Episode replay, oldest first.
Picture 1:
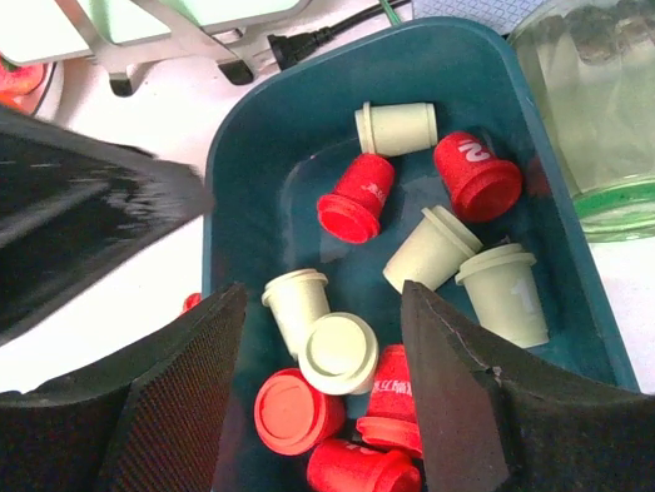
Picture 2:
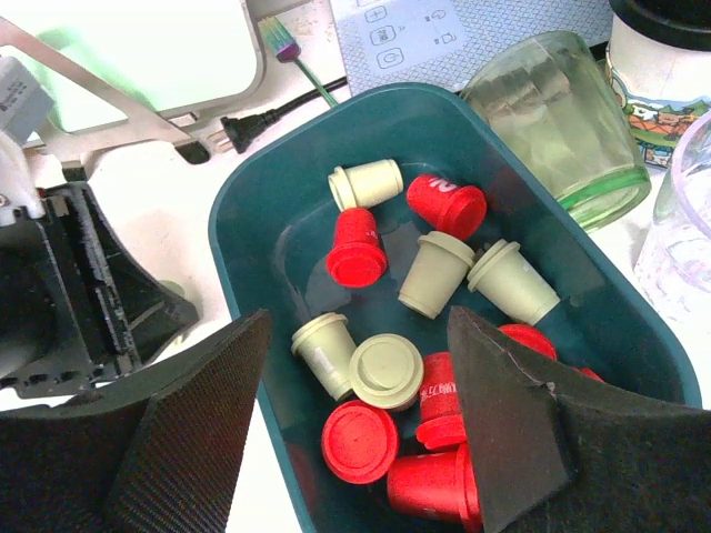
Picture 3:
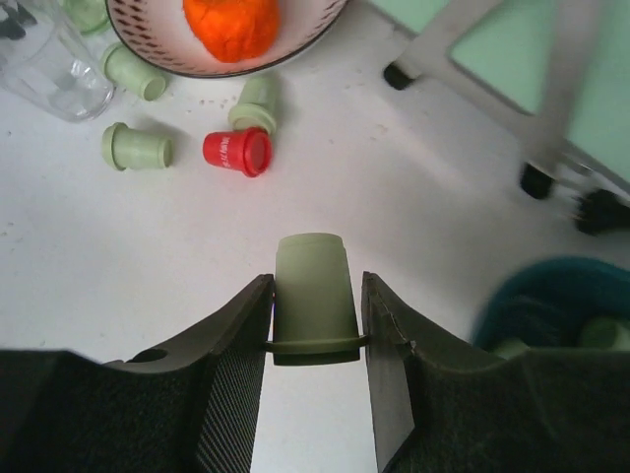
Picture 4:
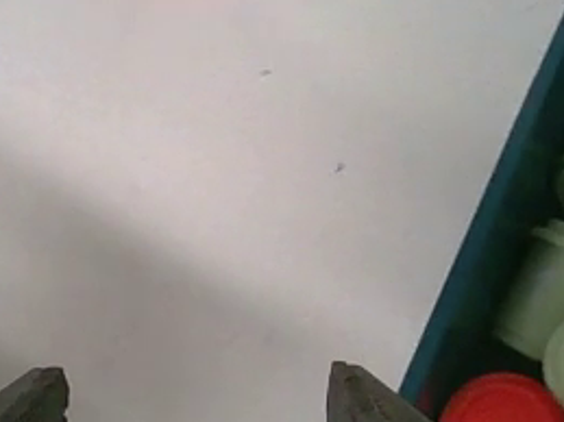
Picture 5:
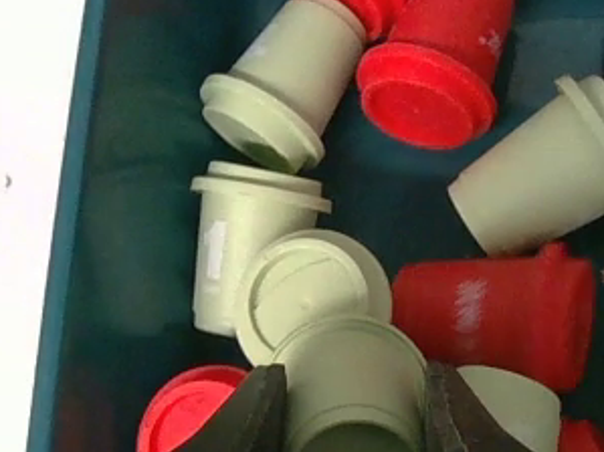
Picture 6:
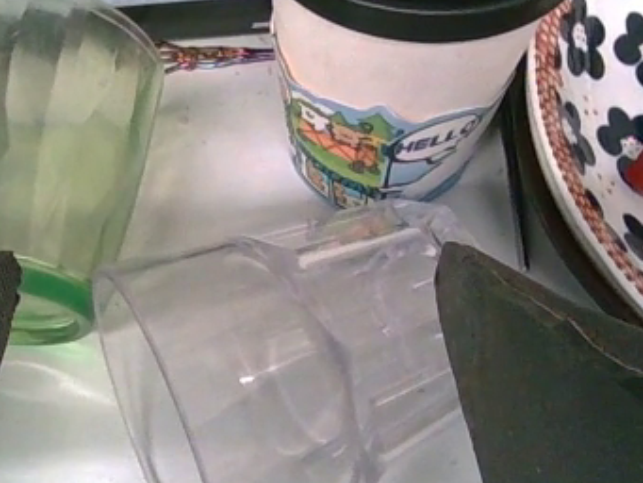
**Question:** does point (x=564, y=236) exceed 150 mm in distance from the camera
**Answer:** Yes.

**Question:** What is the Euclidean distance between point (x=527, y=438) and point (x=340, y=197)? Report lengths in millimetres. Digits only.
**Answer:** 148

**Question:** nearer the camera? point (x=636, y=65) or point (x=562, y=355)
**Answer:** point (x=562, y=355)

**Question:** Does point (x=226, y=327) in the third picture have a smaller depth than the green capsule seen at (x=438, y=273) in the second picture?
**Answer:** Yes.

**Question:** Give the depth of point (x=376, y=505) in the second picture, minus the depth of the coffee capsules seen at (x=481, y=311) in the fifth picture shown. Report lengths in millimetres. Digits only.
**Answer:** 44

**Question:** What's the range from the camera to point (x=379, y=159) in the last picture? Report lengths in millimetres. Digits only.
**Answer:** 228

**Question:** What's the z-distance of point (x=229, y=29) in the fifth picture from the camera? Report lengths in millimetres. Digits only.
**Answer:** 237

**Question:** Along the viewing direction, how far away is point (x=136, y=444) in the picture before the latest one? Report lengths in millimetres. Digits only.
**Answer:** 189

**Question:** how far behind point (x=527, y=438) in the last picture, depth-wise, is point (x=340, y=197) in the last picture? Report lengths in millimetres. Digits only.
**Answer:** 140

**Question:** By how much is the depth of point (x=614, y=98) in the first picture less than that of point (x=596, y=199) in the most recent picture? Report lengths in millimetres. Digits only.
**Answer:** 37

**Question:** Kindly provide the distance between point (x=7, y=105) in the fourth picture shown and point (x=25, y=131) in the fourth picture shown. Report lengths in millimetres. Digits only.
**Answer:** 20

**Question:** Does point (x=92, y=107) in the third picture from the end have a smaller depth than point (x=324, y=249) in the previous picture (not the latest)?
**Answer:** No.

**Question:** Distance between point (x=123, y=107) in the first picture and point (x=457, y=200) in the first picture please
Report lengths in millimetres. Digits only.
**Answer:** 330

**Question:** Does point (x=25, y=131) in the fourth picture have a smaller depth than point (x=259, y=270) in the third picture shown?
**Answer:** No.

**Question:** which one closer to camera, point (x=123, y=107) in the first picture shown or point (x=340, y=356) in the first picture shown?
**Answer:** point (x=340, y=356) in the first picture shown

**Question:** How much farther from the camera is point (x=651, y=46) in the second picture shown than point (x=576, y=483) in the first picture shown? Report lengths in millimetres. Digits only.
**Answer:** 143

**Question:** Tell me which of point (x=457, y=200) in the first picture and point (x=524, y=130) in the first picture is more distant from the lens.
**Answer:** point (x=457, y=200) in the first picture

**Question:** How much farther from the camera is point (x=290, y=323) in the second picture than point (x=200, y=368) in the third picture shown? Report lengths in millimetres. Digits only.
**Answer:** 212

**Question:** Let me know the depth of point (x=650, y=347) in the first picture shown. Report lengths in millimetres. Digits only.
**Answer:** 212

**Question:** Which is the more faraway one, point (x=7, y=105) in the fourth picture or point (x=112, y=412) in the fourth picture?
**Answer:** point (x=7, y=105) in the fourth picture

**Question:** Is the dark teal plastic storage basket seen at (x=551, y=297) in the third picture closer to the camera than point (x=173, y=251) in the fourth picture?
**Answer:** Yes.

